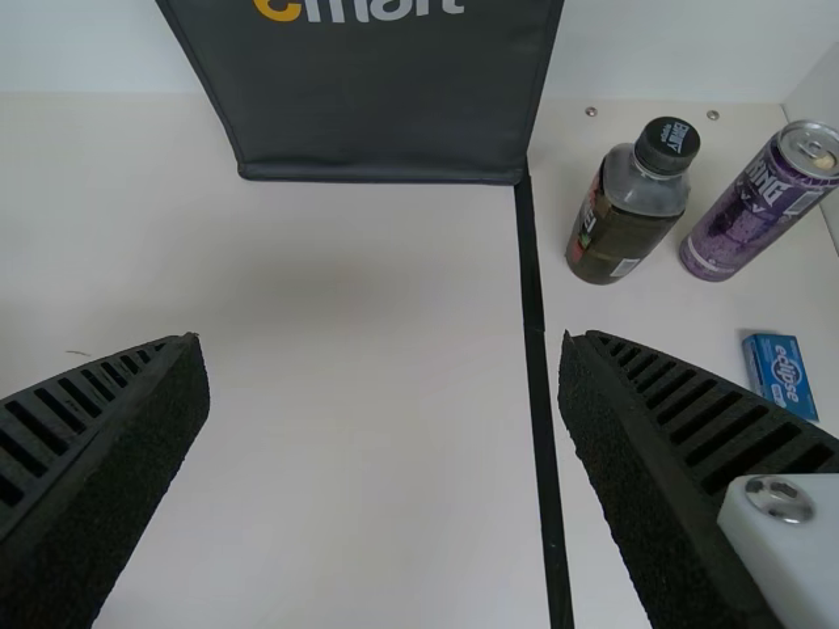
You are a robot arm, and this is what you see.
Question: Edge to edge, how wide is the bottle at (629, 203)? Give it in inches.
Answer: roughly 2.7 in

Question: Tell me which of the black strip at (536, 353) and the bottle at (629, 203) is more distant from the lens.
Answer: Probably the black strip.

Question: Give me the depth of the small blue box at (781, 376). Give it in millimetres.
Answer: It's 436 mm away.

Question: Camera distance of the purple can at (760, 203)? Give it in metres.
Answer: About 0.399 m.

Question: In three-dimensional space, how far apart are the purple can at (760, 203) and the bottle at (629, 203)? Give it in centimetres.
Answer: approx 10.9 cm

